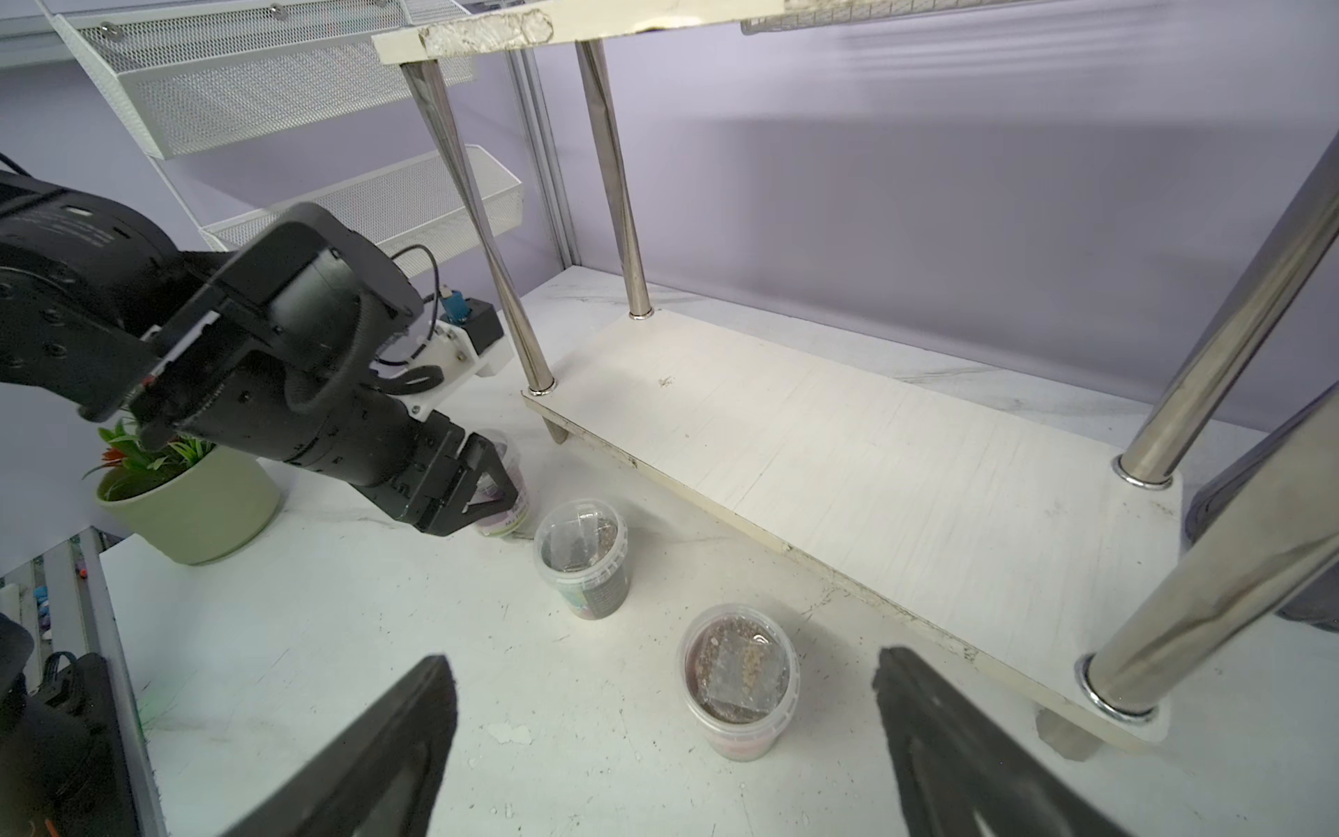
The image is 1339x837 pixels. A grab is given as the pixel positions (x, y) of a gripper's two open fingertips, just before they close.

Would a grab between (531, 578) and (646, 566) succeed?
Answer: Yes

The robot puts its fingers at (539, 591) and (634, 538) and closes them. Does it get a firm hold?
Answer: Yes

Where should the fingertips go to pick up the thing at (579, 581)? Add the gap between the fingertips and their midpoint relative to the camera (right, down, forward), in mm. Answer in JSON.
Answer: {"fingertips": [[532, 591], [642, 538]], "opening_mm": 90, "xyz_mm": [-57, 112, 364]}

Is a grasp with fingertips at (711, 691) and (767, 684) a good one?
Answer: No

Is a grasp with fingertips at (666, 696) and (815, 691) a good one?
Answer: Yes

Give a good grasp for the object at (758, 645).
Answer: [[667, 691], [812, 688]]

